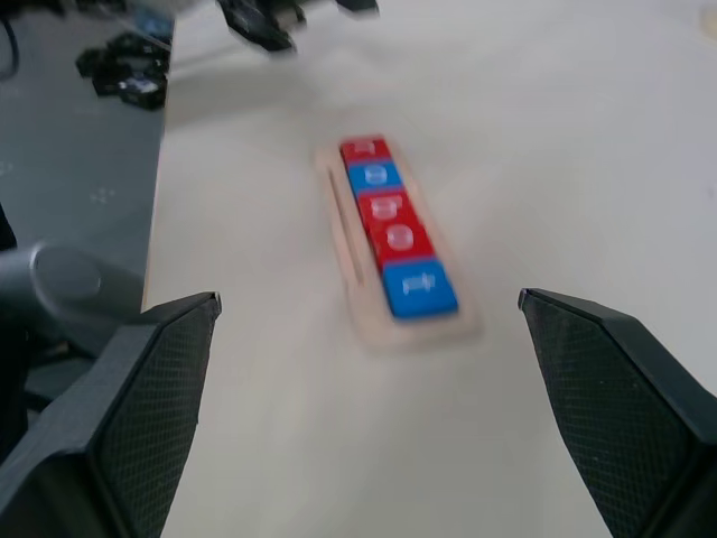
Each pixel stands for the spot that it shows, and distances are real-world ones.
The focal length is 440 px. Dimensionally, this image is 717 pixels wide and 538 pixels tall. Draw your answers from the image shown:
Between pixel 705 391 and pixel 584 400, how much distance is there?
0.02 meters

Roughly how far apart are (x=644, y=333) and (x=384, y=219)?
19.5cm

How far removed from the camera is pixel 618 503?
6.9 centimetres

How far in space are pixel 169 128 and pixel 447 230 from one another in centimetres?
23.9

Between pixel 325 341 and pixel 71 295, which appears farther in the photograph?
pixel 71 295

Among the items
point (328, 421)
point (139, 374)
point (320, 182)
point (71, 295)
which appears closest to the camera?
point (139, 374)

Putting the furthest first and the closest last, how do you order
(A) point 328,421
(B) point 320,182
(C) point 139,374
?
(B) point 320,182 → (A) point 328,421 → (C) point 139,374

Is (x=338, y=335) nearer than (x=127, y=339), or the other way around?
(x=127, y=339)

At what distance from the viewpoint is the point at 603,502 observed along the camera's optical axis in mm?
73

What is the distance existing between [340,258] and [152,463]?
184mm

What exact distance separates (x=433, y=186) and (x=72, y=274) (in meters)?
0.36

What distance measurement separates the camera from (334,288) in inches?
9.16

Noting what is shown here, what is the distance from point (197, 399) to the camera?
0.09 metres

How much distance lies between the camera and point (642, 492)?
0.06 m

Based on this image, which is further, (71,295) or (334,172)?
(71,295)

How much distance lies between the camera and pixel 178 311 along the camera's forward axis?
0.272 feet

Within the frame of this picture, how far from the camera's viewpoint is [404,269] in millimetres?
235

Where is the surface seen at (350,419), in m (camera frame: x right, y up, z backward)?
(-0.001, -0.063, -0.185)

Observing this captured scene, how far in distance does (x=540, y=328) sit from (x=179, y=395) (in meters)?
0.08

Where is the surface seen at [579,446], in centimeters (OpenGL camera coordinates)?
(4.2, -3.3, -8.0)

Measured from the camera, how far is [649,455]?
0.06 metres

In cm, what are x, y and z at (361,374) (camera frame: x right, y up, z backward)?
(0.4, -4.8, -19.9)

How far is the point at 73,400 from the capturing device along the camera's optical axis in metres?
0.06
